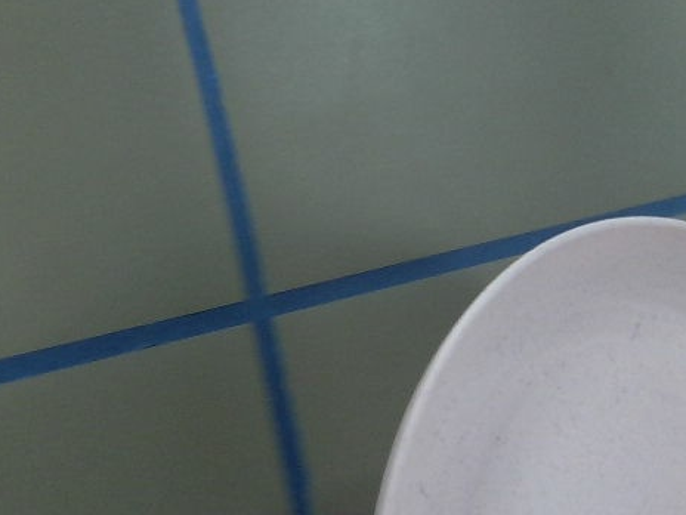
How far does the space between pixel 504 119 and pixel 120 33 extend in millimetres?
195

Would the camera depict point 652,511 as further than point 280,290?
No

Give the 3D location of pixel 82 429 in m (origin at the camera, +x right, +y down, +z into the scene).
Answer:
(-0.103, 0.068, 0.268)

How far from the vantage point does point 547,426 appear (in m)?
0.22

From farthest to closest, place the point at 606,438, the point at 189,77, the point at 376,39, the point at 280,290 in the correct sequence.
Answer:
the point at 376,39 > the point at 189,77 > the point at 280,290 > the point at 606,438

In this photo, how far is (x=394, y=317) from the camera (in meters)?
0.31

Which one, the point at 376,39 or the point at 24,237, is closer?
the point at 24,237

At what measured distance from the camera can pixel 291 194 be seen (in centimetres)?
31.7

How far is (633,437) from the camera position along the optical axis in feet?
0.76

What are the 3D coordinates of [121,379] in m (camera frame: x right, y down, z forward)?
(-0.090, 0.050, 0.276)

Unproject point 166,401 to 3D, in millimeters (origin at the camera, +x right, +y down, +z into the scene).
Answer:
(-72, 59, 278)

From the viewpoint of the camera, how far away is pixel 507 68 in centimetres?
36.7

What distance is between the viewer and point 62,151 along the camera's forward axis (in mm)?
299

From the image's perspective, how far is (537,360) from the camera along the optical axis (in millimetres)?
214

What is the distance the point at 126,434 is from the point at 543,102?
0.859ft

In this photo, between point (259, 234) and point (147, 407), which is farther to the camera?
point (259, 234)

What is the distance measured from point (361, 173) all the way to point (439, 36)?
0.09m

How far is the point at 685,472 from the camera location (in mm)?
235

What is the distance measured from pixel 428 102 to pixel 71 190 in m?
0.18

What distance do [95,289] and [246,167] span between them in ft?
0.28

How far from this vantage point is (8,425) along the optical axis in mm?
262

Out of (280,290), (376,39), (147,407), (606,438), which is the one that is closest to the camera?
(606,438)

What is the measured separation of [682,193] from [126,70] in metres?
0.29
